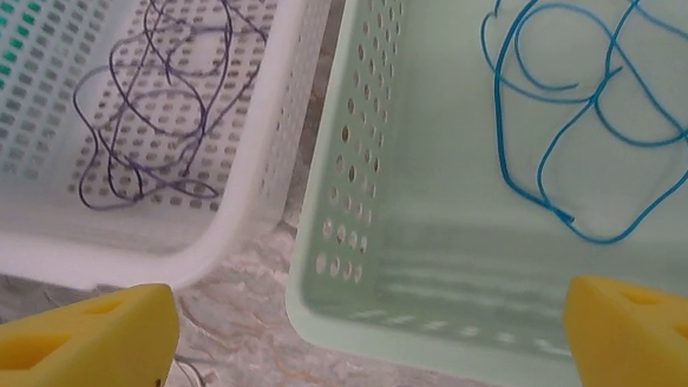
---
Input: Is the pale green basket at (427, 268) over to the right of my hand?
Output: Yep.
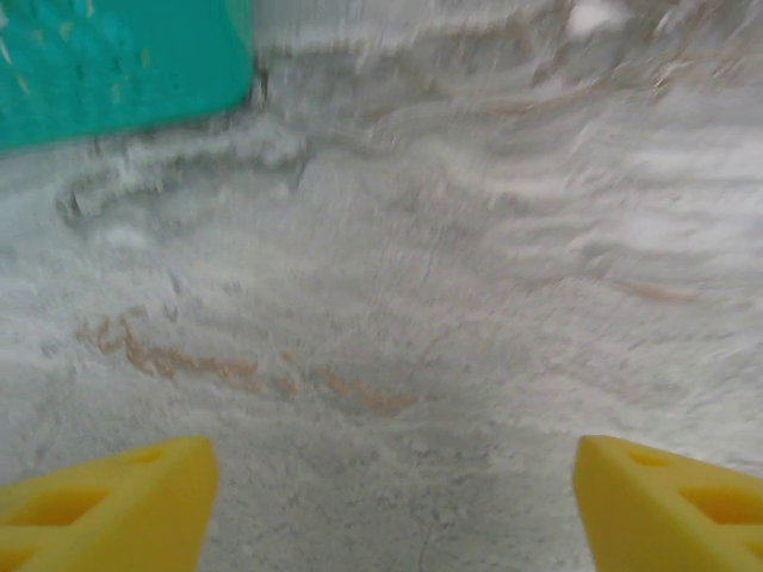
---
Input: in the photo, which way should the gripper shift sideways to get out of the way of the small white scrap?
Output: Left.
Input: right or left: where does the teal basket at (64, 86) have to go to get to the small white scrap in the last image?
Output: Right.
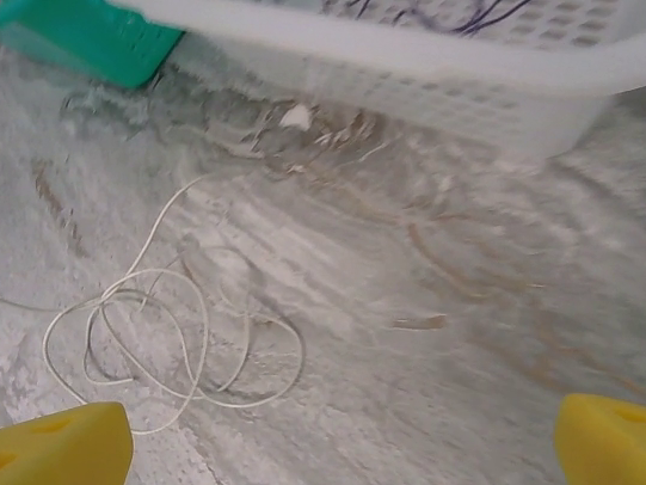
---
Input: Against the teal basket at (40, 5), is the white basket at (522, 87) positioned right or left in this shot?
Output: Right.
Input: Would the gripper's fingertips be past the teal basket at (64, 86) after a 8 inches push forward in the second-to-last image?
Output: Yep.
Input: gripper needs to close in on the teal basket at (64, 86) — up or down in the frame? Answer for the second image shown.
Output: Up.
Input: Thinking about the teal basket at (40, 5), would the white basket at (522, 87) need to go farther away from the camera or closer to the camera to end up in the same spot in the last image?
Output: Farther.
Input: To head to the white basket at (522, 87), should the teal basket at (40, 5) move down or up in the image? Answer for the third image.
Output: Down.
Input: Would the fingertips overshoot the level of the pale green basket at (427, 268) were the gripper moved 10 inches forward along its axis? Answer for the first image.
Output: Yep.
